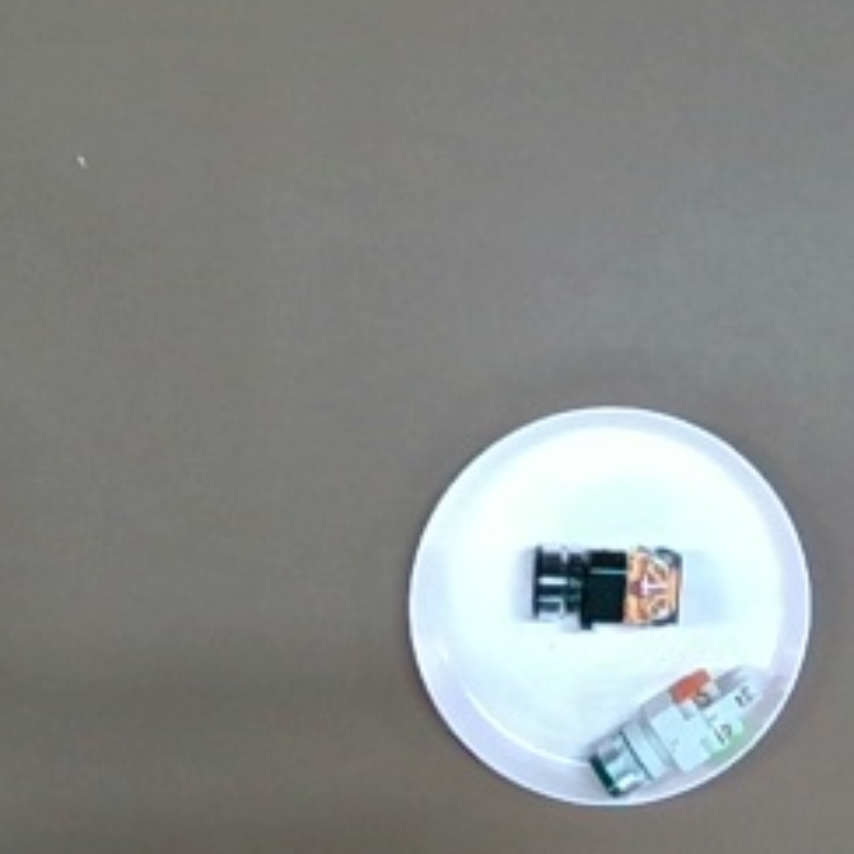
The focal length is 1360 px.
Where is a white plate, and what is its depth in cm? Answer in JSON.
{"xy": [530, 691], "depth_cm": 64.5}
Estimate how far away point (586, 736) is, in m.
0.646
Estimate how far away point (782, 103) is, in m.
0.620
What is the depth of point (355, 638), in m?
0.648
